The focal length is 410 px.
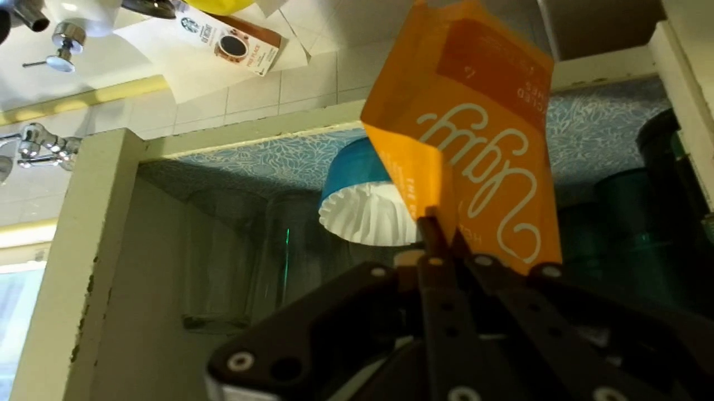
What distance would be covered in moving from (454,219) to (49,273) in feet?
1.021

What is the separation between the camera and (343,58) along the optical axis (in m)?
0.729

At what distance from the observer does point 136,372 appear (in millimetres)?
334

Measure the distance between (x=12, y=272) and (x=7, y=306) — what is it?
0.068m

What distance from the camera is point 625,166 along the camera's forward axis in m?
0.402

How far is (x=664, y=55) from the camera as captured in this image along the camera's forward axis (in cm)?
25.3

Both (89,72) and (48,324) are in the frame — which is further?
(89,72)

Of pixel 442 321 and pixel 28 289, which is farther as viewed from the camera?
pixel 28 289

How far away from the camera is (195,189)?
41.8 centimetres

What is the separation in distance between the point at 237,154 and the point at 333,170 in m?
0.087

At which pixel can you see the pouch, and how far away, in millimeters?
[493,145], 176 millimeters

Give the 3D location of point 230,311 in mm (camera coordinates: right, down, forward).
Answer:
(-125, 106, 393)

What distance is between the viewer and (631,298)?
10.8 centimetres

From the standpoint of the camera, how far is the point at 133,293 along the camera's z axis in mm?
341

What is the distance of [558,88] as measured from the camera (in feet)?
0.934

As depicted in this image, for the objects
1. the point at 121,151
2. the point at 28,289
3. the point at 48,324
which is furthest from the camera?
the point at 28,289

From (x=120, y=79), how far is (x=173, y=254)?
61.3 cm

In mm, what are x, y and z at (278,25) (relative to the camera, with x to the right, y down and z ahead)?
(-137, -296, 685)
